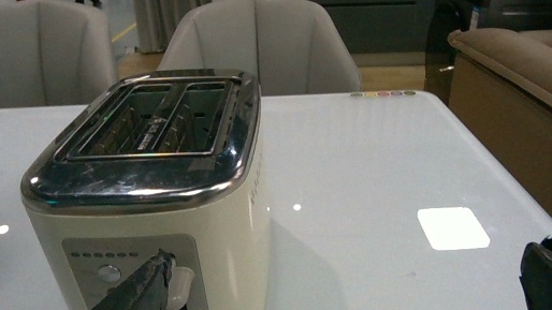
- the toaster L/R: left
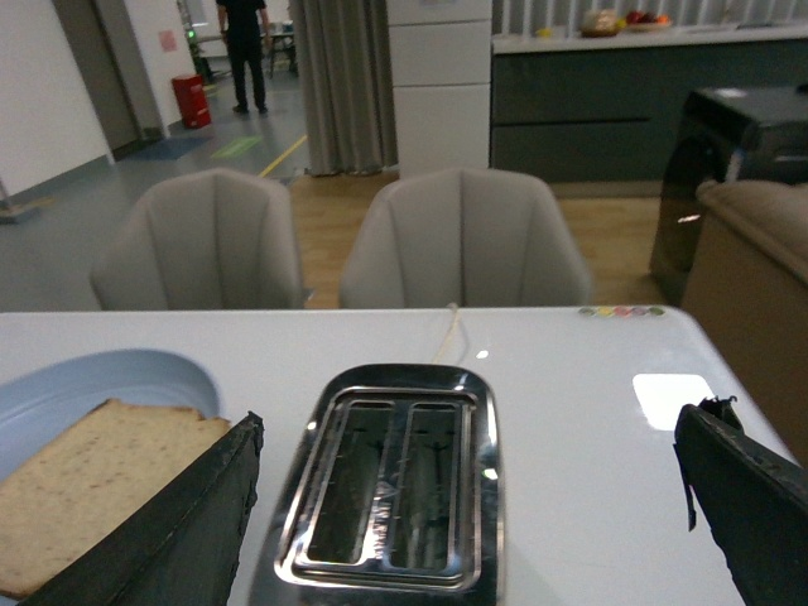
- the bread L/R: left
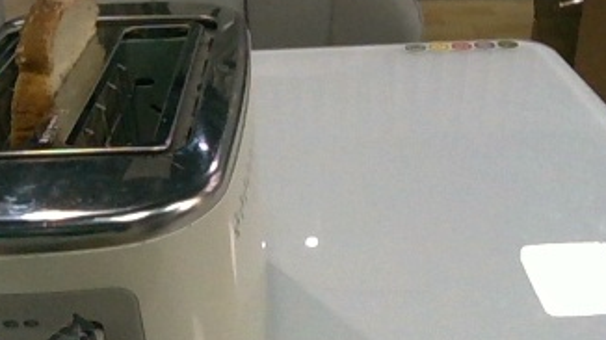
- the bread located at 62,52 L/R: left
